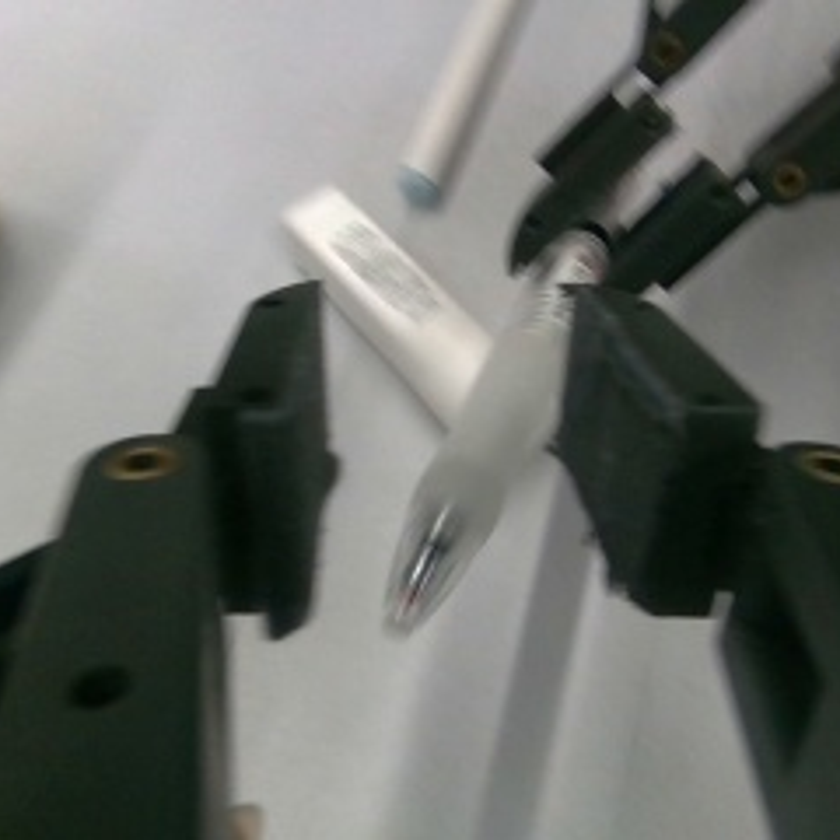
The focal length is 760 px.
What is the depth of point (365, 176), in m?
0.235
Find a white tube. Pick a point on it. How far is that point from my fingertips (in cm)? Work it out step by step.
Where the fingertips would meet: pixel (429, 387), depth ≈ 10.8 cm
White tube: pixel (390, 299), depth ≈ 18.9 cm
Forward = object depth − fingertip depth = 18.9 − 10.8 = 8.1 cm
Right of the fingertips ≈ -0.6 cm
Down from the fingertips ≈ -2.5 cm
Straight-line distance = √(forward² + right² + down²) = √(8.1² + (-0.6)² + (-2.5)²) = 8.5 cm
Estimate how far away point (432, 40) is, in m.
0.261
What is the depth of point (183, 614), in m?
0.061
